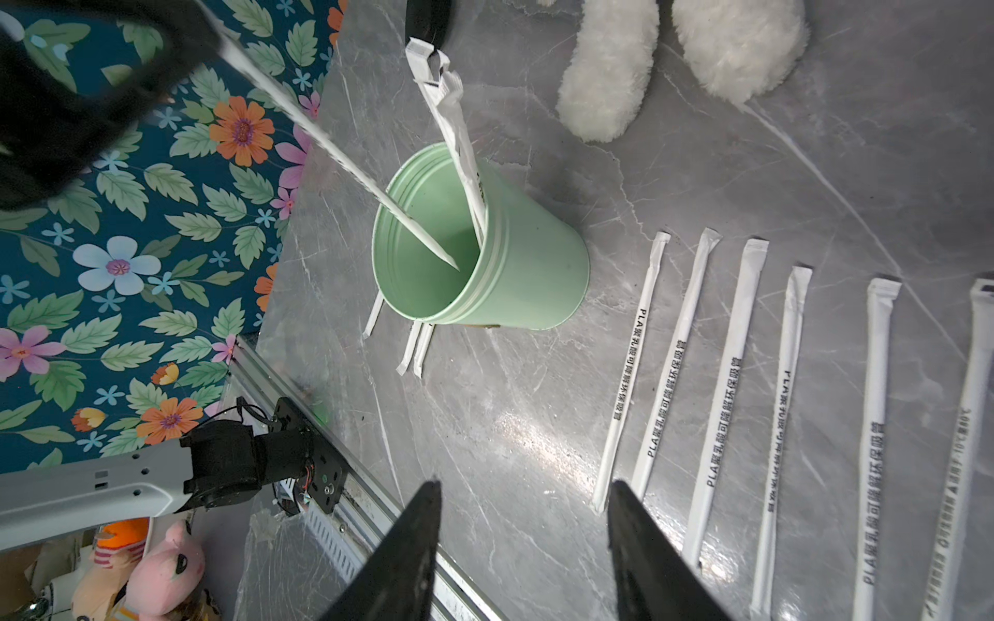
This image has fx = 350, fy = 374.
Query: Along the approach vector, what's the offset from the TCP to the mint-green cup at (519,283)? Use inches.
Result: around 5.9 inches
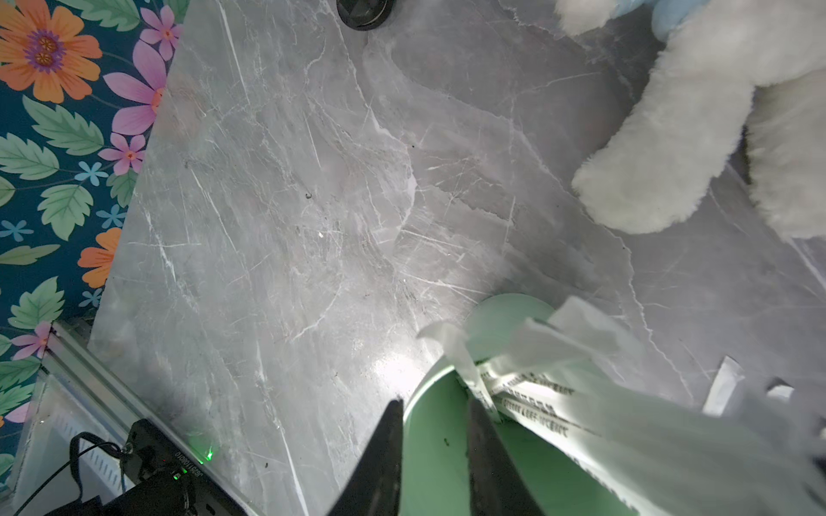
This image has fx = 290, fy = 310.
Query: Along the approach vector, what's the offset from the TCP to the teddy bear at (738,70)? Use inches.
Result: around 4.8 inches
